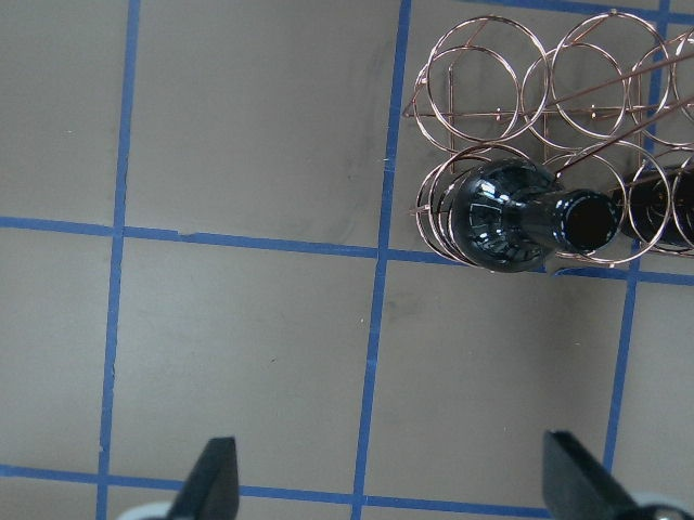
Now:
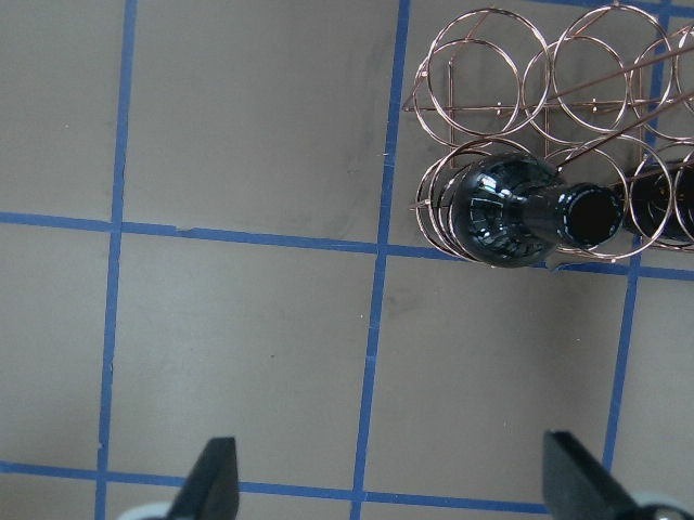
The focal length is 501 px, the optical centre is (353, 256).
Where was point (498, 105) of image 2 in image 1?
[497, 111]
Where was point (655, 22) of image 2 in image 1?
[653, 29]
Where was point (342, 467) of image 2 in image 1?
[342, 471]
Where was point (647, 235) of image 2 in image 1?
[646, 240]
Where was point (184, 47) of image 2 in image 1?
[187, 53]
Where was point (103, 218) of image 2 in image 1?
[105, 222]
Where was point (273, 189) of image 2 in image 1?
[274, 194]
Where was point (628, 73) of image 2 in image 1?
[626, 79]
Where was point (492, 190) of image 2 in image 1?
[491, 195]
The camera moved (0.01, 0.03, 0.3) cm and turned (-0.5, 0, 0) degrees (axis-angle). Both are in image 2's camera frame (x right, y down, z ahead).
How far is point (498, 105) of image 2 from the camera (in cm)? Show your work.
In image 1: (497, 111)
Lens distortion: small
Corrected for the turn = (497, 111) rotated by (0.5, 0, 0) degrees = (497, 106)
Disparity in x = 497 - 498 = -1 px, too small to triangulate
Estimated depth ≈ 45.6 cm
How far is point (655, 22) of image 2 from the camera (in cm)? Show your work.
In image 1: (653, 29)
Lens distortion: small
Corrected for the turn = (653, 29) rotated by (0.5, 0, 0) degrees = (654, 24)
Disparity in y = 24 - 22 = 2 px, too small to triangulate
Estimated depth ≈ 40.2 cm
